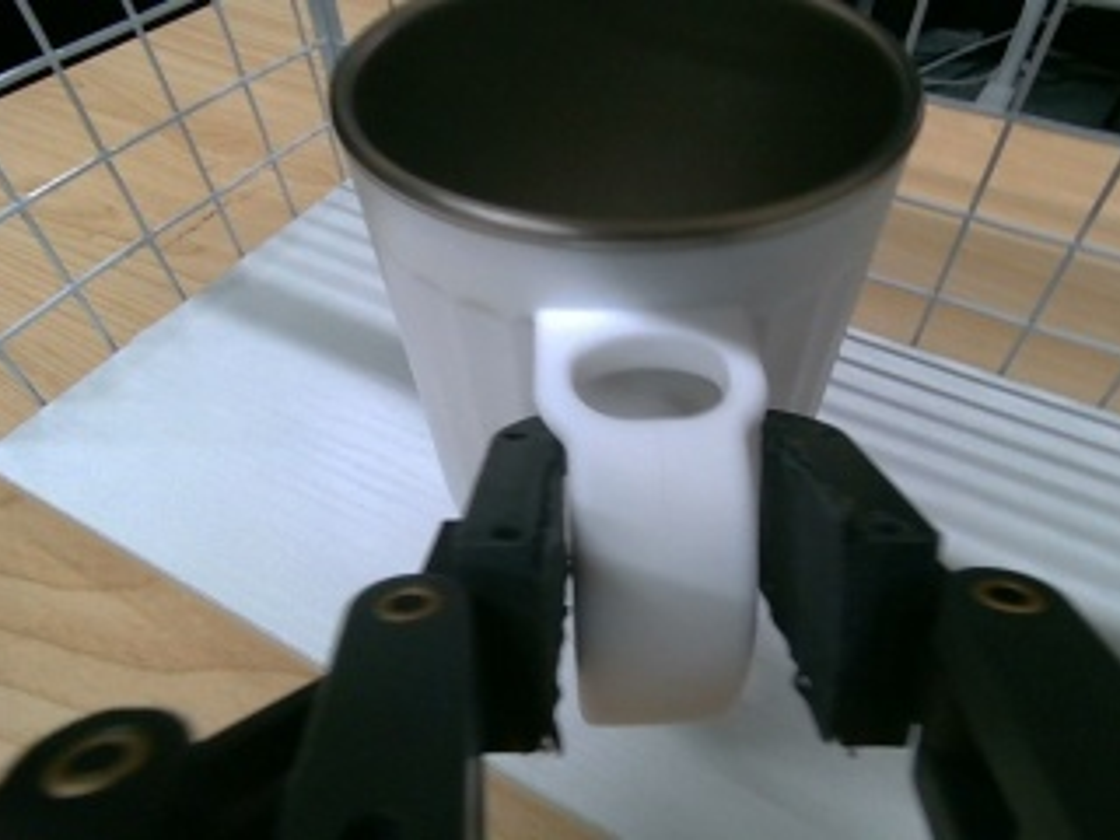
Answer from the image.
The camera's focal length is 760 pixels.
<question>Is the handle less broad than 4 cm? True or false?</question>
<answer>True</answer>
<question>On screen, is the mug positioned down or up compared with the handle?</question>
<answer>Up</answer>
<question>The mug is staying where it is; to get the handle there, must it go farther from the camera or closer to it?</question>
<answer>Farther</answer>
